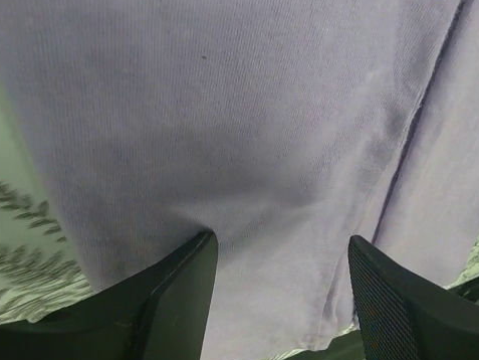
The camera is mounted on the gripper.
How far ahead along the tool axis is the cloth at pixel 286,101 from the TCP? In the gripper's forward direction, the gap from the tips to the cloth at pixel 286,101 measures 1.6 cm.
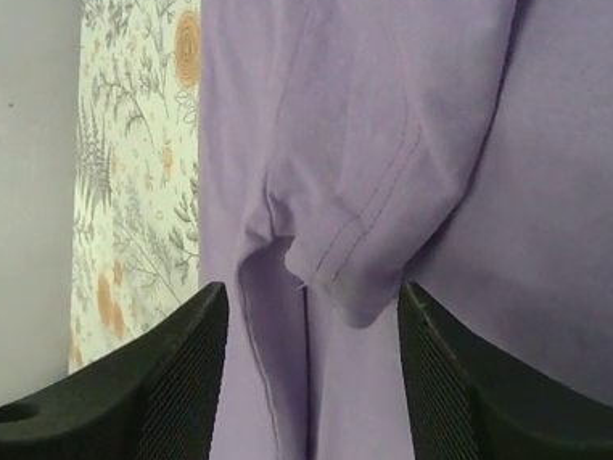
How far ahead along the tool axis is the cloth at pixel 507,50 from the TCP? In the gripper's forward direction, the gap from the tips to the cloth at pixel 507,50 measures 4.5 cm.
